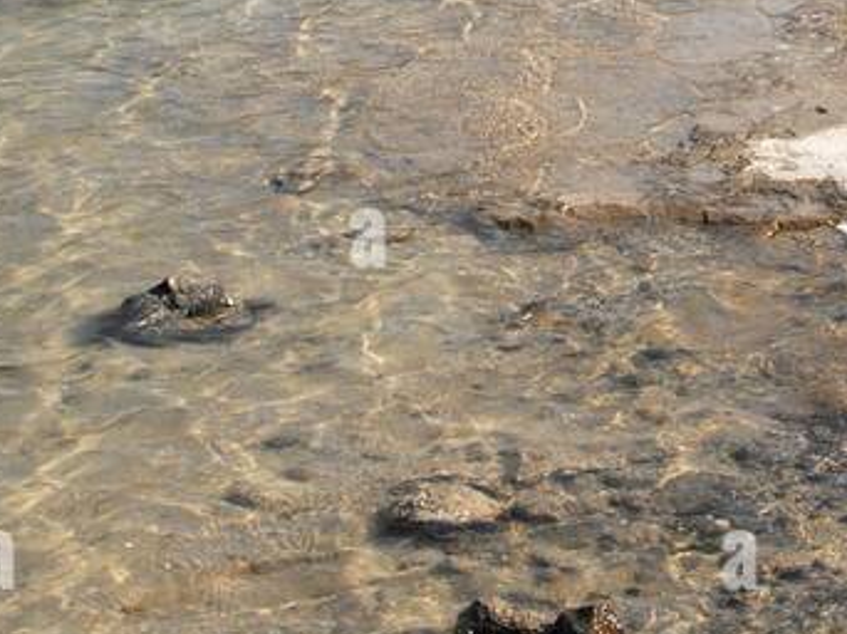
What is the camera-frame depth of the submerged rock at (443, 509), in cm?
564.1
